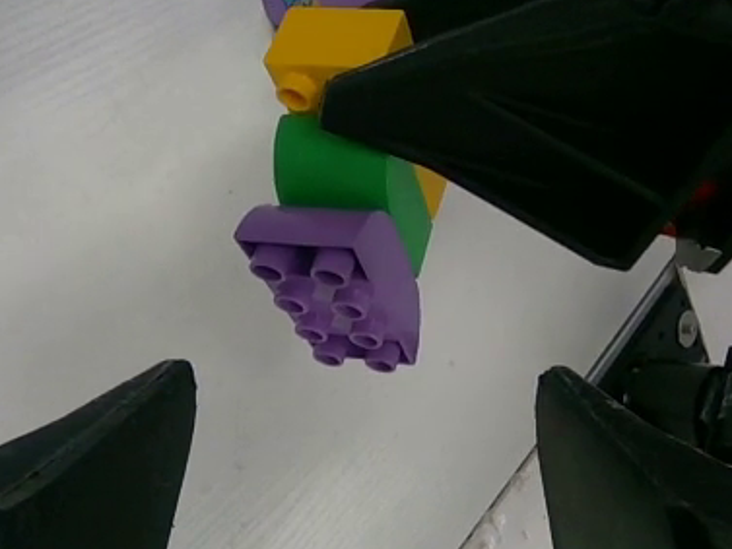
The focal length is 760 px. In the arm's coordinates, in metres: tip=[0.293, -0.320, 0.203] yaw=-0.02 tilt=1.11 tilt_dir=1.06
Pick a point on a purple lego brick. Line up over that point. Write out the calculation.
Purple lego brick: pixel (338, 272)
Going straight down, the gripper lands at: (43, 346)
Error right in the picture ≈ 0.013 m
Error up in the picture ≈ 0.022 m
Picture right, in the arm's axes = (cos(yaw), sin(yaw)) = (cos(-0.02), sin(-0.02)) = (1.000, -0.020)
Picture up, in the arm's axes = (-sin(yaw), cos(yaw)) = (0.020, 1.000)
Move = error right × picture right + error up × picture up = 0.013 × (1.000, -0.020) + 0.022 × (0.020, 1.000) = (0.013, 0.022) m
New position = tip + move = (0.293, -0.320) + (0.013, 0.022) = (0.306, -0.298) m
Length of the move = √(0.013² + 0.022²) = 0.026 m
Lined up before moving (within 0.02 m)? 0.026 ≥ 0.02, so no
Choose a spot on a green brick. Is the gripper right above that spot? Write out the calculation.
Green brick: pixel (325, 169)
Going straight down, the gripper lands at: (43, 346)
Error right in the picture ≈ 0.016 m
Error up in the picture ≈ 0.048 m
Picture right, in the arm's axes = (cos(yaw), sin(yaw)) = (cos(-0.02), sin(-0.02)) = (1.000, -0.020)
Picture up, in the arm's axes = (-sin(yaw), cos(yaw)) = (0.020, 1.000)
Move = error right × picture right + error up × picture up = 0.016 × (1.000, -0.020) + 0.048 × (0.020, 1.000) = (0.017, 0.048) m
New position = tip + move = (0.293, -0.320) + (0.017, 0.048) = (0.310, -0.272) m
Length of the move = √(0.017² + 0.048²) = 0.051 m
Lined up (within 0.02 m)? 0.051 ≥ 0.02, so no
